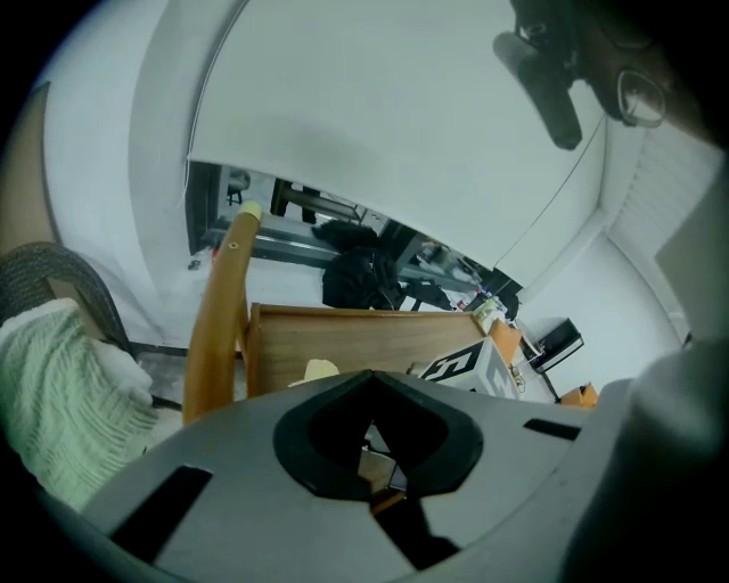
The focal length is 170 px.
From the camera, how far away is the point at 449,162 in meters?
0.486

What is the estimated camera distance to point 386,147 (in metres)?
0.413

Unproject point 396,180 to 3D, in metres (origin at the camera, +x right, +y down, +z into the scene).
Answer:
(0.089, -0.358, 0.499)

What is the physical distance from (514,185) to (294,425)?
1.096 metres

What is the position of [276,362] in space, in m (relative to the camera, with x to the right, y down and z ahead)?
(-0.119, 0.092, 0.194)

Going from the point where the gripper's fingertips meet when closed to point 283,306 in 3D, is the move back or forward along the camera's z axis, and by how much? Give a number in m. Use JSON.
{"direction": "forward", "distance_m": 0.126}

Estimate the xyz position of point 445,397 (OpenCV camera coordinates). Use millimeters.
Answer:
(35, 49, 67)

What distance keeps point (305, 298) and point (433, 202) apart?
0.611m

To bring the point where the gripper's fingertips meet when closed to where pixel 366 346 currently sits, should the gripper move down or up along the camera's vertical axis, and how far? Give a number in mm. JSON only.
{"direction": "down", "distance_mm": 41}

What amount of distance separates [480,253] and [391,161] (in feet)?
2.666

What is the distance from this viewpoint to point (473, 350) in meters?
0.113

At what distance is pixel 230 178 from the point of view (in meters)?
0.809

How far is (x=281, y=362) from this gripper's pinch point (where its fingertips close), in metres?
0.155

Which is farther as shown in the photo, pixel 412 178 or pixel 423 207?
pixel 423 207

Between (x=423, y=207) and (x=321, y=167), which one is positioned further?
(x=423, y=207)

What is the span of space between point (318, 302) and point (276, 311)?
0.419 metres

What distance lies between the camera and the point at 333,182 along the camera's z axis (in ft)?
1.479

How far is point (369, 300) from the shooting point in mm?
726

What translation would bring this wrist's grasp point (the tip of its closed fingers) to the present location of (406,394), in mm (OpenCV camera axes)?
(10, -3, -35)

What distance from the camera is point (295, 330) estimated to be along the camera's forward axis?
0.235m

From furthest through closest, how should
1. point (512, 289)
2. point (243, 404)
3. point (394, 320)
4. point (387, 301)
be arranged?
point (512, 289) > point (387, 301) > point (394, 320) > point (243, 404)

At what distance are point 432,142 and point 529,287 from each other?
2752 millimetres

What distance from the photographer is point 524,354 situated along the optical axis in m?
1.858

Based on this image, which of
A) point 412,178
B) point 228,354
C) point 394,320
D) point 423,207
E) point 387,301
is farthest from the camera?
point 387,301

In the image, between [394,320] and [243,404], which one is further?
[394,320]

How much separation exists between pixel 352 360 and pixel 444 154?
2.181 feet

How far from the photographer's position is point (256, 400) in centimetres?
6.2
